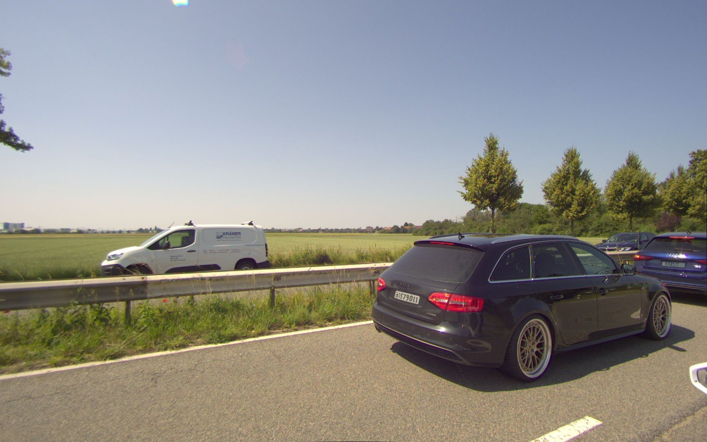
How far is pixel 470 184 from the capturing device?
2950cm

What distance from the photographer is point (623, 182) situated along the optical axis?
138 feet

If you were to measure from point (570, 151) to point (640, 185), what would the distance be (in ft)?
40.4

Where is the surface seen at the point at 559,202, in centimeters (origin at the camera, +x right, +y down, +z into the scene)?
(2030, -206, 3616)

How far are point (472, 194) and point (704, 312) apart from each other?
23818 mm

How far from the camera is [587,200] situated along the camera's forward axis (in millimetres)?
34645

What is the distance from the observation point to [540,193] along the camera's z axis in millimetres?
38832

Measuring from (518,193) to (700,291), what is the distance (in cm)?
2327

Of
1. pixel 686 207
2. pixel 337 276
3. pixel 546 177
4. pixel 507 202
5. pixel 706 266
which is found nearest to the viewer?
pixel 337 276

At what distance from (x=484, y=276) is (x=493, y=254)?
0.34 m

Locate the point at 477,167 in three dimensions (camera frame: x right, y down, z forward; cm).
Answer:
(1011, -446, 3015)

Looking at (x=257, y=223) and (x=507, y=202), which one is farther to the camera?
(x=507, y=202)

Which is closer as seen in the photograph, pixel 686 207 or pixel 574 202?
pixel 574 202

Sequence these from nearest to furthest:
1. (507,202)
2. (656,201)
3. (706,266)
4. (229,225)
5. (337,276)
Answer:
(337,276) → (706,266) → (229,225) → (507,202) → (656,201)

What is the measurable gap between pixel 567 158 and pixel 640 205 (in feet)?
45.2

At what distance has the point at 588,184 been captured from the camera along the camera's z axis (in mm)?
35121

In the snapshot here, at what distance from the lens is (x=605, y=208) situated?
44.4 m

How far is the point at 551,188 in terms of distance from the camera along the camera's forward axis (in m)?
36.2

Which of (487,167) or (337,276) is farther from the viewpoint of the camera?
(487,167)

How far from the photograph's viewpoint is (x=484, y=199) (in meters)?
29.5

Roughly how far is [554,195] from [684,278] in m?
32.4

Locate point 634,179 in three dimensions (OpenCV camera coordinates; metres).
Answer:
(32.16, -4.91, 41.96)

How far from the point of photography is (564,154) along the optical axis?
37.1 meters
